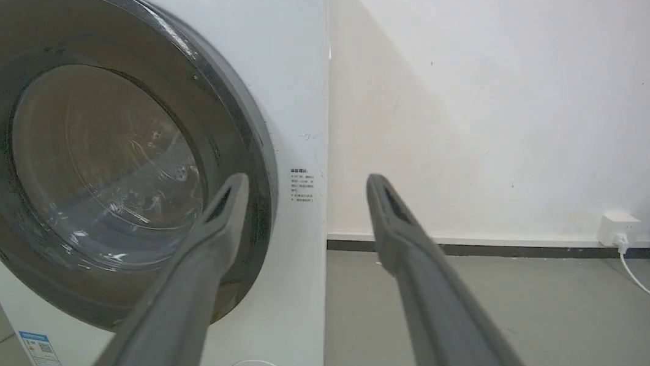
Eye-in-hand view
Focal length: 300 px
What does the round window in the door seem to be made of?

It seems to be made of clear glass or plastic.

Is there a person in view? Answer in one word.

No

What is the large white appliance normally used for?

It is normally used for washing clothes.

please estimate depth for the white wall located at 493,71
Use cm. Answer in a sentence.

I'd say 82.0 cm.

